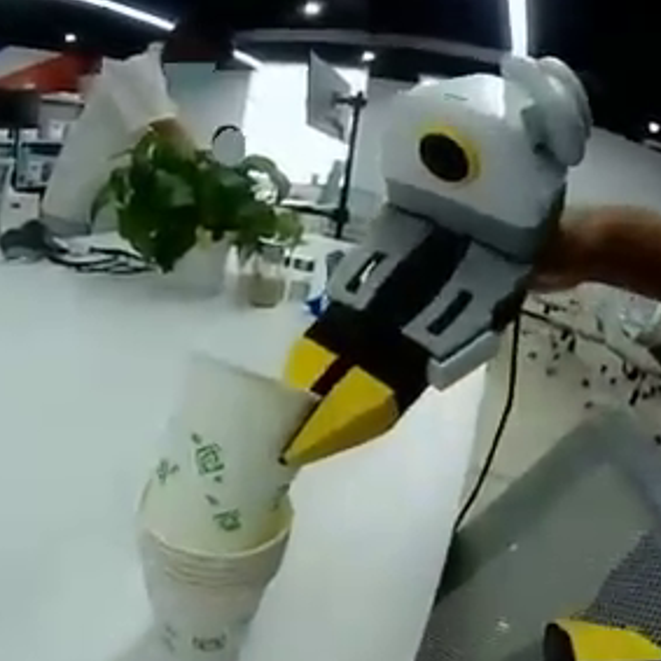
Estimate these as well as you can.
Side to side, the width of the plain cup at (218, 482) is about 56mm.
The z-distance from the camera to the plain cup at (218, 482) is 197mm.
